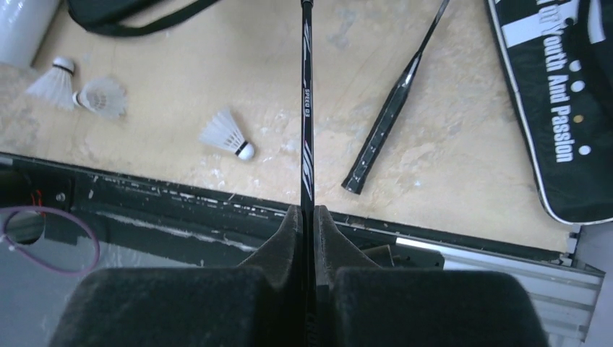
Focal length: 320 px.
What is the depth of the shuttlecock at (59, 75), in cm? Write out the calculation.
Physical size ≈ 7.9 cm
Edges: (48, 101), (67, 58)
Size in the image = √((67 - 48)² + (101 - 58)²) = 47 px
Distance from the camera = focal length · physical size / size in the image = 320 · 7.9 / 47 = 53.8 cm
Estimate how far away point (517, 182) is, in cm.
42.3
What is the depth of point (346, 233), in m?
0.468
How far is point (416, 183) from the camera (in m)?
0.446
